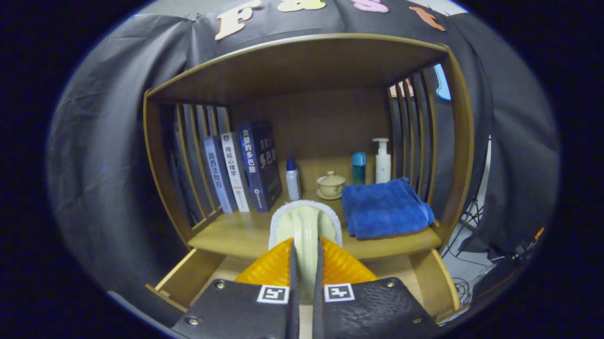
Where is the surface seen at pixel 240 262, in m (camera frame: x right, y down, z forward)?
(-0.171, 0.288, 0.394)

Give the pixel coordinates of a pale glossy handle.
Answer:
(307,230)

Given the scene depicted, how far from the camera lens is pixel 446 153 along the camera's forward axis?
1.823 feet

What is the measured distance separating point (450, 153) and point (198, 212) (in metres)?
1.175

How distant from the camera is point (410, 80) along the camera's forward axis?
1.012ft

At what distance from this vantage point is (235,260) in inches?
15.85

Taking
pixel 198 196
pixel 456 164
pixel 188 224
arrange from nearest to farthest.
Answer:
pixel 456 164
pixel 188 224
pixel 198 196

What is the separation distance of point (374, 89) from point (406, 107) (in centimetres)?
16.6

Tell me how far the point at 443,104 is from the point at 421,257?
0.669m

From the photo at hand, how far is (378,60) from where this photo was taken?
0.248 metres

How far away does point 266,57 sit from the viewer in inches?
9.03

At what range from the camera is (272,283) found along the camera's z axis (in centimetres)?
6.9

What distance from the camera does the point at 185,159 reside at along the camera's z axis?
0.353 meters

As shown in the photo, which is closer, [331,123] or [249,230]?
[249,230]

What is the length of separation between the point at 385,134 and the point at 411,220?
344 mm

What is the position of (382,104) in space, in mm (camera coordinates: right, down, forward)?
(252, -238, 481)

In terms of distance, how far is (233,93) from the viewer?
0.412m

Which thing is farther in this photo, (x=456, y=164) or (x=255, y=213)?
(x=255, y=213)
